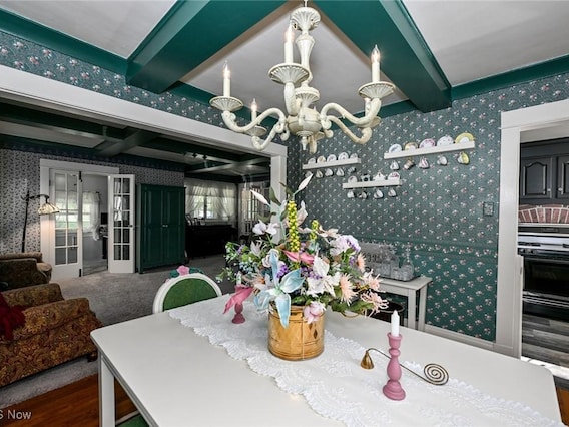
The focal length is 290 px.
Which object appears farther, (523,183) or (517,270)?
(523,183)

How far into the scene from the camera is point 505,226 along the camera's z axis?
90.6 inches

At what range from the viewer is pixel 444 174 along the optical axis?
104 inches

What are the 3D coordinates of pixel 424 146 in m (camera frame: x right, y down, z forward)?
(1.37, -0.65, 2.73)

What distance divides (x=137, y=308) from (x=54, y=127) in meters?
2.43

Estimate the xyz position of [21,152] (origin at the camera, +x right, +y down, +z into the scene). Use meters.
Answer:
(-4.37, -1.01, 4.98)

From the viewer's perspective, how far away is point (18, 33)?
183 centimetres

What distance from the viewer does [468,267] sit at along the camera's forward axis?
2.52 m

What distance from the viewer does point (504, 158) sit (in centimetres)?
230

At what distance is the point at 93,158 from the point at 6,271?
2.91 meters

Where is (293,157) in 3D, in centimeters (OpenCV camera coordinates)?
(12, -73, 377)

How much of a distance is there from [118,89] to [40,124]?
6.70ft

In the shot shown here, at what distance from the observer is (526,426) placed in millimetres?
718

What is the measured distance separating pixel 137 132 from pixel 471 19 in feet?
12.1

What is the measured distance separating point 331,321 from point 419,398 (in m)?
0.64

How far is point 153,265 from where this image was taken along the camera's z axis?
6.14m

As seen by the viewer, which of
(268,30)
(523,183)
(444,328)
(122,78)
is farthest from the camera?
(523,183)

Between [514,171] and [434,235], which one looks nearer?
[514,171]

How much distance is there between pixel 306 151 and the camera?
12.3 feet

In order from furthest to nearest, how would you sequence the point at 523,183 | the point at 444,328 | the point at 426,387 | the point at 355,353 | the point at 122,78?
the point at 523,183
the point at 444,328
the point at 122,78
the point at 355,353
the point at 426,387

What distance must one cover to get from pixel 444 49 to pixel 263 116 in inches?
58.7

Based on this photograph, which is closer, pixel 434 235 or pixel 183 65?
pixel 183 65

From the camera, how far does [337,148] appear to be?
11.4ft
